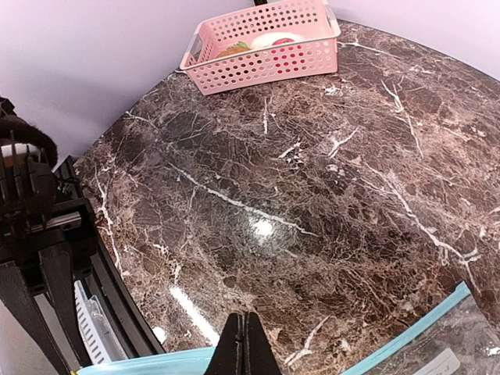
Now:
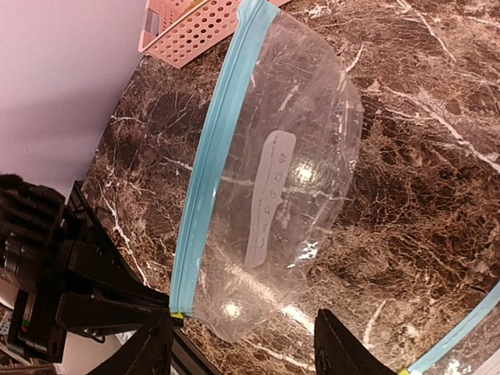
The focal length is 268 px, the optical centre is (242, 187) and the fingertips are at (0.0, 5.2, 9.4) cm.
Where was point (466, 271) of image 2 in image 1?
[395, 307]
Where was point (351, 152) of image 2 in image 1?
[326, 202]
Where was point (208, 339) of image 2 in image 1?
[165, 324]
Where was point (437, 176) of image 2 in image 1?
[385, 234]
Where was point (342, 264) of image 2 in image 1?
[299, 282]
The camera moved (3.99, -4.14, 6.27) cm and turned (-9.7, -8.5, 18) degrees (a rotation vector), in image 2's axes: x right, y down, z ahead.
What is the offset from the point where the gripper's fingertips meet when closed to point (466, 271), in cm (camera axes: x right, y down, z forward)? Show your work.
Match in image 1: (395, 307)
Lens distortion: too large to triangulate
Depth ≈ 16.0 cm
Right of the camera ≈ 18.5 cm
Down from the camera ≈ 6.9 cm
Offset = (right, down, depth) - fingertips = (18.5, 6.9, 16.0) - (0.0, 5.2, 9.4) = (18.5, 1.7, 6.6) cm
Between the fingers? no
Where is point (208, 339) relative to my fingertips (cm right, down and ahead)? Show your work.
Match in image 1: (165, 324)
Lens distortion: noticeable, but triangulation still works here
Without the rotation = (165, 324) rotated by (9.7, 8.5, -18) degrees = (245, 279)
Parallax in y = 279 - 339 = -60 px
Pixels from centre = 279 - 187 = 92 px
Depth = (focal length · move down - pixels from centre · move ahead) / parallax = (268 · (-4.14) - 92 · 6.27) / (-60) = (-1109.52 - 576.84) / (-60) = -1686.36 / (-60) = 28.1 cm
Right of the camera ≈ -4.1 cm
Down from the camera ≈ 17.9 cm
Offset = (right, down, depth) - fingertips = (-4.1, 17.9, 28.1) - (0.0, 5.2, 9.4) = (-4.1, 12.7, 18.7) cm
Between the fingers? no
